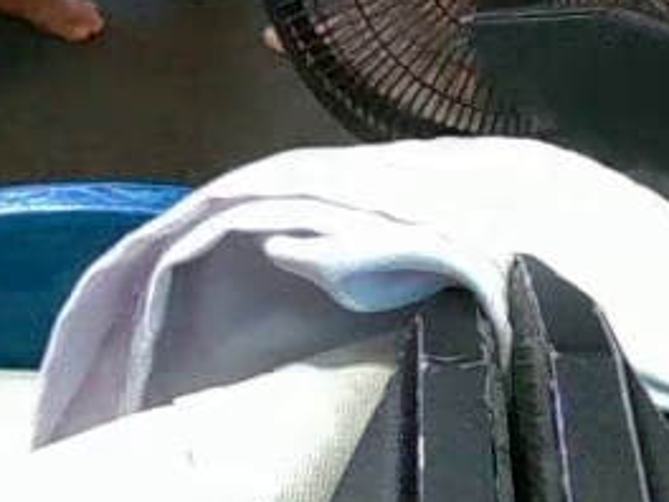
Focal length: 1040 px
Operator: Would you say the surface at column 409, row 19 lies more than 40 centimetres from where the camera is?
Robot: yes
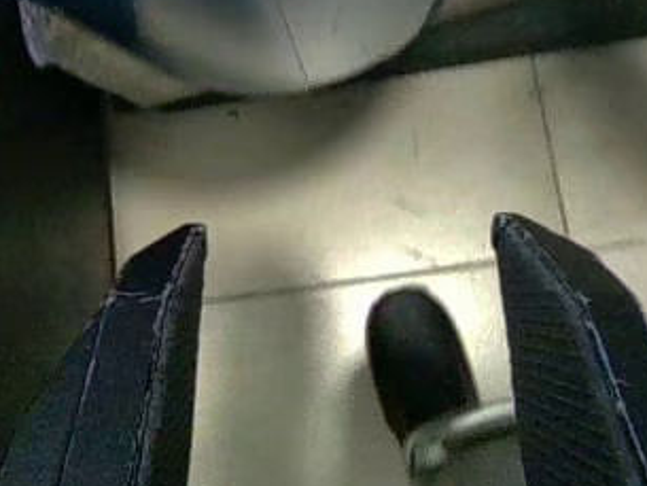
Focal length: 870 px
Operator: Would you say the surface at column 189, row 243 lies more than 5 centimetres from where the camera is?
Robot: yes
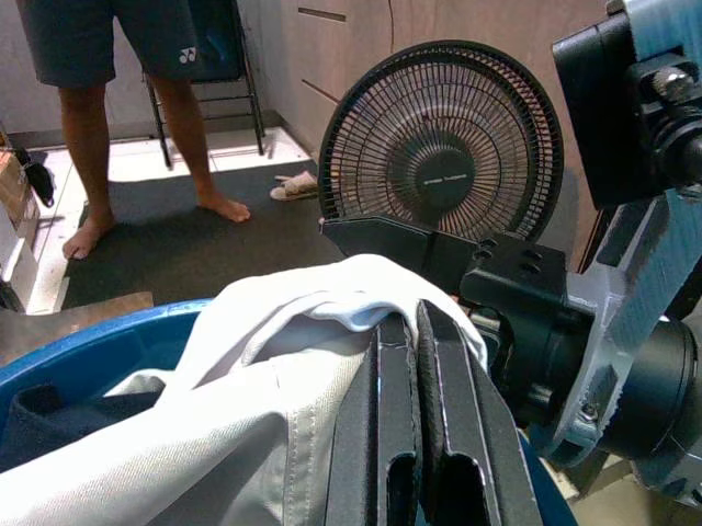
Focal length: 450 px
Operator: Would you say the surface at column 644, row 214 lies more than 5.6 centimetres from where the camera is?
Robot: yes
